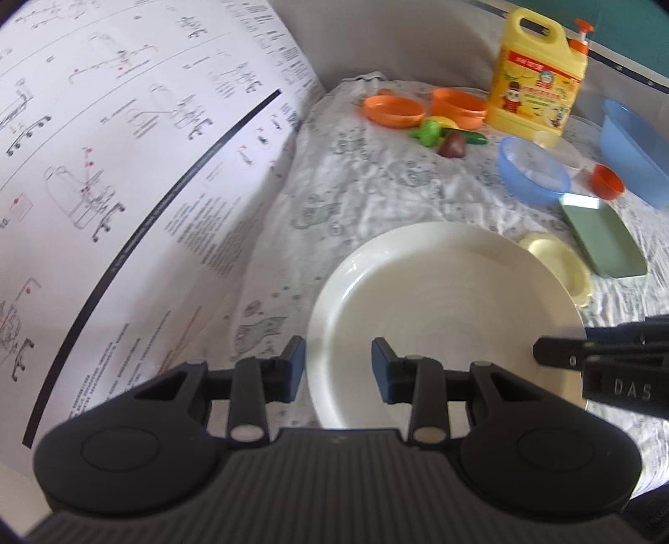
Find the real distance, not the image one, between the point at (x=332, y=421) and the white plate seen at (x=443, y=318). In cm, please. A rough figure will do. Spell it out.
Nine centimetres.
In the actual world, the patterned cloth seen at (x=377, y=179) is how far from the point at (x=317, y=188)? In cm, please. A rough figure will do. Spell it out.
Seven centimetres.
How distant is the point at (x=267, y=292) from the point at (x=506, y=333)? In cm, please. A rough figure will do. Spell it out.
Eighteen centimetres.
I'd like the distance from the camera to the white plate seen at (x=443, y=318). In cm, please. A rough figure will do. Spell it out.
Eighteen centimetres.
